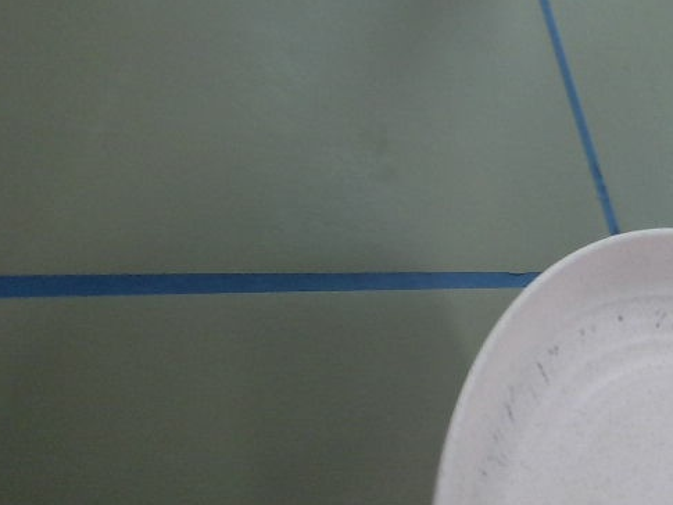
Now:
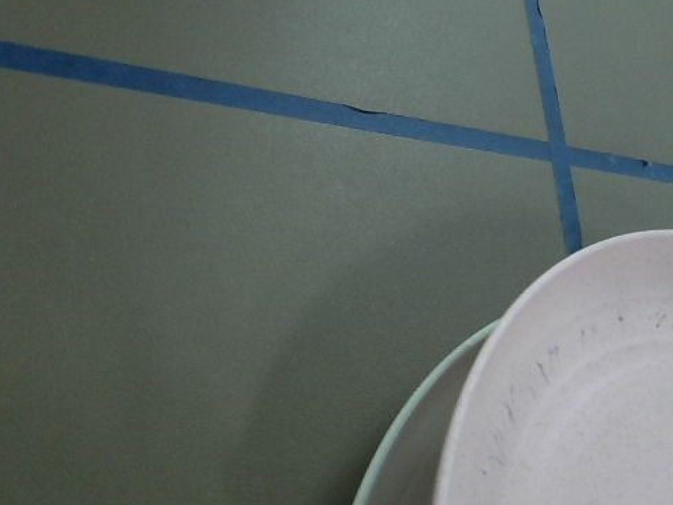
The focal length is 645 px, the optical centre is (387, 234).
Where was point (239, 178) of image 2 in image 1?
[461, 335]
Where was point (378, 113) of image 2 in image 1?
[522, 272]
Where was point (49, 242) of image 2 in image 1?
[379, 399]
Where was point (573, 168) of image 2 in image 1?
hidden
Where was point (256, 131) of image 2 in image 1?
[462, 301]
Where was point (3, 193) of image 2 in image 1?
[350, 373]
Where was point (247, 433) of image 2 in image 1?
hidden
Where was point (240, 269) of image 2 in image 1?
hidden
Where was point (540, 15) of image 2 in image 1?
[598, 175]
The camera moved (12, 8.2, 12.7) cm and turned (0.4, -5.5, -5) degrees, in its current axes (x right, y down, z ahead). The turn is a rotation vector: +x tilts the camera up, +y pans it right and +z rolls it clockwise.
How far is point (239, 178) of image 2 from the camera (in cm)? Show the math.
Same point in image 1: (461, 335)
Lens distortion: small
Without the rotation = (461, 335) rotated by (-0.4, 5.5, 5) degrees = (515, 350)
Disparity in x = 515 - 239 = 276 px
Pixels from centre = 515 - 387 = 128 px
Depth = (focal length × move right - pixels from centre × move ahead) / disparity = (645 × 12 - 128 × 12.7) / 276 = (7740 - 1625.6) / 276 = 6114.4 / 276 = 22.2 cm
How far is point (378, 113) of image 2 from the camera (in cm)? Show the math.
Same point in image 1: (522, 272)
Lens distortion: small
Without the rotation = (522, 272) rotated by (-0.4, 5.5, 5) degrees = (584, 292)
Disparity in x = 584 - 378 = 206 px
Pixels from centre = 584 - 387 = 197 px
Depth = (focal length × move right - pixels from centre × move ahead) / disparity = (645 × 12 - 197 × 12.7) / 206 = (7740 - 2501.9) / 206 = 5238.1 / 206 = 25.4 cm
